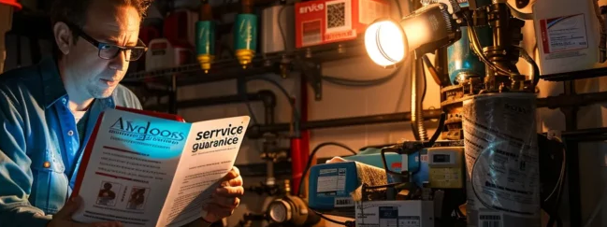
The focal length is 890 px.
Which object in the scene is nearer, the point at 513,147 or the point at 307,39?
the point at 513,147

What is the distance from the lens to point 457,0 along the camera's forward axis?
241cm

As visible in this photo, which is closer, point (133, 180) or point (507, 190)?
point (133, 180)

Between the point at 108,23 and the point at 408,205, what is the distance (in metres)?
0.83

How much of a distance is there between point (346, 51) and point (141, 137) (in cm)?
132

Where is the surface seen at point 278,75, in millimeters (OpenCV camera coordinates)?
(-95, -143, 3310)

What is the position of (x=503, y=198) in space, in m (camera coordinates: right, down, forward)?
(0.46, 0.20, 2.09)

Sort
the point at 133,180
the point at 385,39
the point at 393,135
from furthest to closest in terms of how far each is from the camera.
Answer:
1. the point at 393,135
2. the point at 385,39
3. the point at 133,180

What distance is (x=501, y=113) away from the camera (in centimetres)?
211

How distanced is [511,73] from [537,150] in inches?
9.0

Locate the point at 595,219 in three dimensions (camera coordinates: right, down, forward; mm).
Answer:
(806, 296, 2520)

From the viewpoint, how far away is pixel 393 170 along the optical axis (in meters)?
2.35

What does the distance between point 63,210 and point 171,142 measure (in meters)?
0.25

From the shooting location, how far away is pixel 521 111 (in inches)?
83.6

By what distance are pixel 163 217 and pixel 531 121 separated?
0.91m

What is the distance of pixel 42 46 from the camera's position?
3748mm

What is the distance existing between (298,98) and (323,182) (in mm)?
877

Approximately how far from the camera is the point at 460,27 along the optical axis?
243 centimetres

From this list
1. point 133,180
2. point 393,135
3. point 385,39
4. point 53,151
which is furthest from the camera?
point 393,135

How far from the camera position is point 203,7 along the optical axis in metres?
3.29

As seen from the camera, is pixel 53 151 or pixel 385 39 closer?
pixel 53 151

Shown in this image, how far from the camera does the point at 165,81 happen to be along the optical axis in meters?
3.55

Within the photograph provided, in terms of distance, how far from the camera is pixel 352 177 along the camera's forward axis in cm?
232
